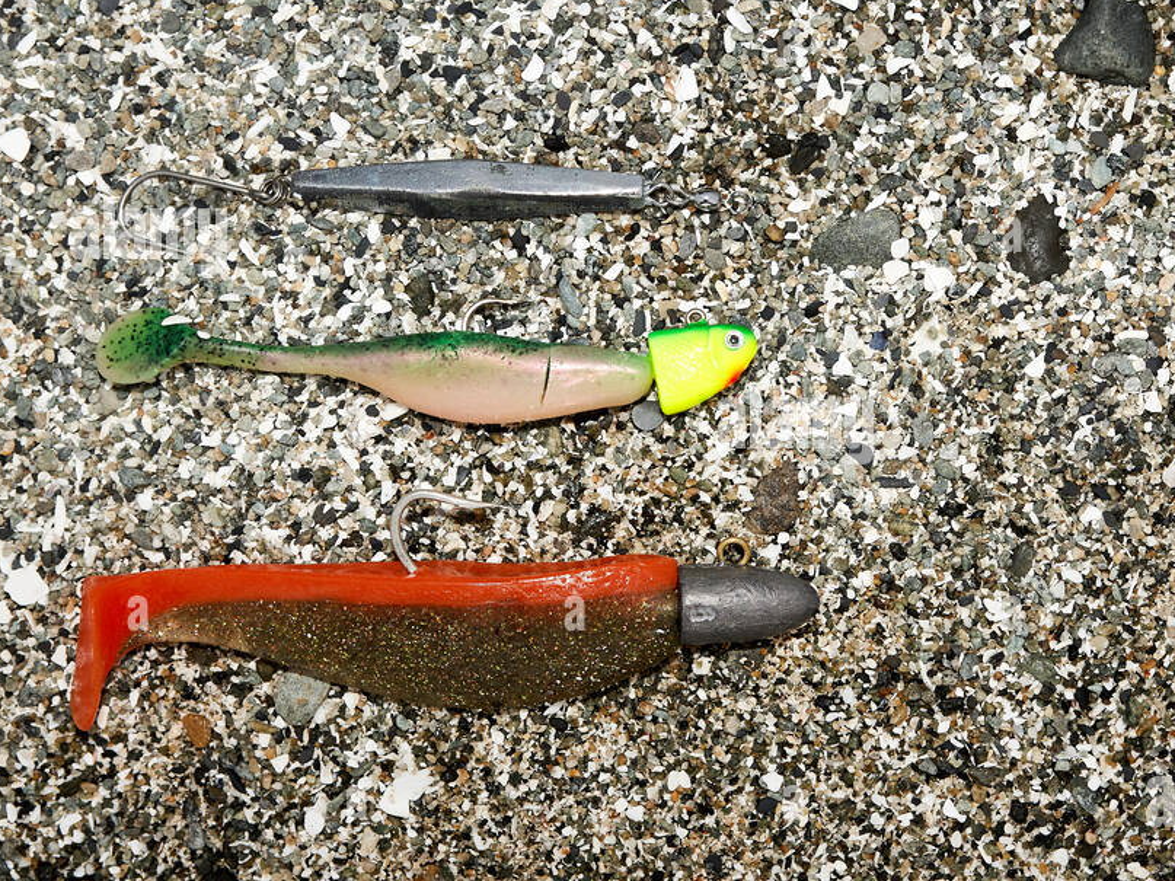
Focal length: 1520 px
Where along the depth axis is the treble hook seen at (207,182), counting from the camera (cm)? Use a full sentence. In this image, the depth of the treble hook seen at (207,182) is roughly 38.5 centimetres.
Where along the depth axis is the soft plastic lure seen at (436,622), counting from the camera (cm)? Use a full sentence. In this image, the depth of the soft plastic lure seen at (436,622) is roughly 36.8 centimetres.
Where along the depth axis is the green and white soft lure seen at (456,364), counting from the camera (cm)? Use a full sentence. In this image, the depth of the green and white soft lure seen at (456,364) is roughly 37.6 centimetres.
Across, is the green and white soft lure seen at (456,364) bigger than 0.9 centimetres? yes
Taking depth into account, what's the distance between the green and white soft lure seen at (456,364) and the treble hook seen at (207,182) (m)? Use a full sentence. A string stretched from the green and white soft lure seen at (456,364) to the treble hook seen at (207,182) would measure 0.081 metres.
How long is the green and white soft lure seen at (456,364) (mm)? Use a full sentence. The maximum extent of the green and white soft lure seen at (456,364) is roughly 160 millimetres.
